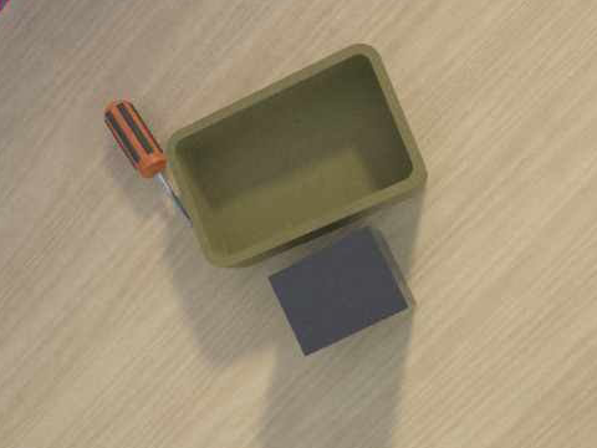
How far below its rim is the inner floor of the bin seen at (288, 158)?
Approximately 3.3cm

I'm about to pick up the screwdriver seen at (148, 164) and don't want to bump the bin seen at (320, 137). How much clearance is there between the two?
Approximately 0.8cm

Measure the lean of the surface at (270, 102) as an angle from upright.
Approximately 1°

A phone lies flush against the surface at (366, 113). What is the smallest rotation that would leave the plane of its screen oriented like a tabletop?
Approximately 0°

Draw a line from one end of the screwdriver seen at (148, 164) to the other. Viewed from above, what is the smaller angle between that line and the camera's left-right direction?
Approximately 56°

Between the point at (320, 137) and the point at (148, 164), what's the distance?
Approximately 12.1cm

